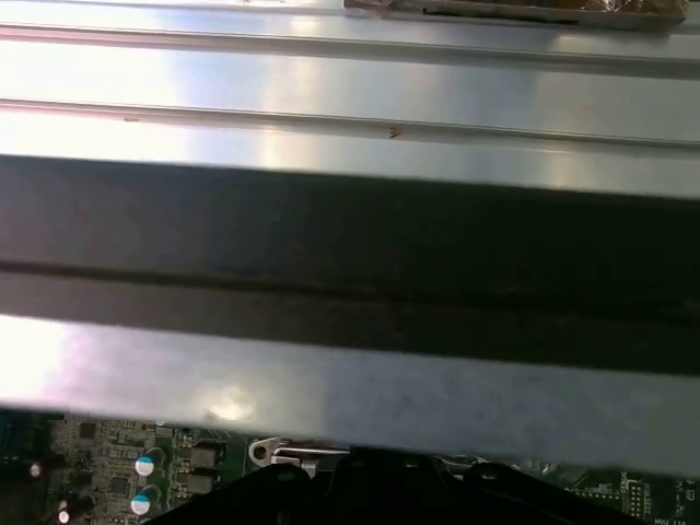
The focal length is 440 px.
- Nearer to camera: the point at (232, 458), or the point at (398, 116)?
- the point at (232, 458)
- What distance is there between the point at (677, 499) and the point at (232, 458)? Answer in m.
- about 0.176 m
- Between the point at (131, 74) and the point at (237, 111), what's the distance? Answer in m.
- about 0.057 m
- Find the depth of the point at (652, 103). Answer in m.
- about 0.200 m
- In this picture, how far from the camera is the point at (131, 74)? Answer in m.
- about 0.213 m
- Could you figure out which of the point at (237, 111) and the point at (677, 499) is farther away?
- the point at (237, 111)
